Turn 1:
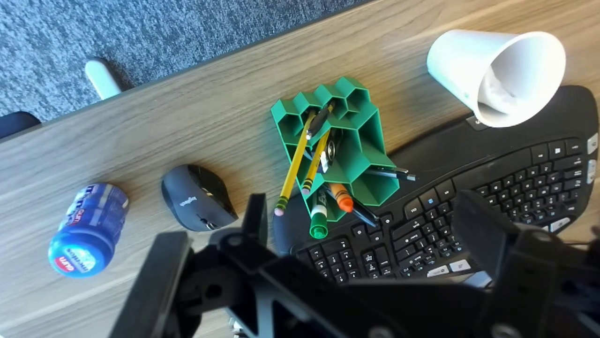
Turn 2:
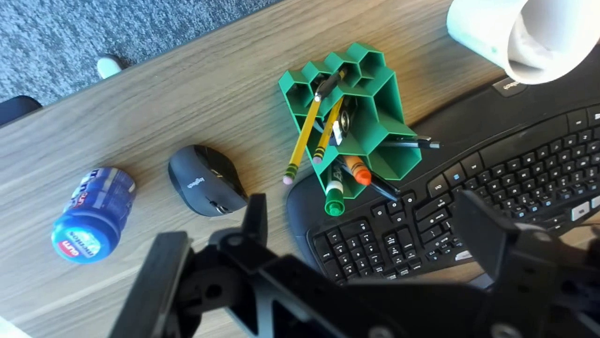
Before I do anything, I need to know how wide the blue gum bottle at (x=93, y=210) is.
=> Roughly 56 millimetres.
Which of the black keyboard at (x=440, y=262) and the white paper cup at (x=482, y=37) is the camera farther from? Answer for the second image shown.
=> My answer is the black keyboard.
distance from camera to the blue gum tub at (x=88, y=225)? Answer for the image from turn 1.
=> Depth: 334 millimetres.
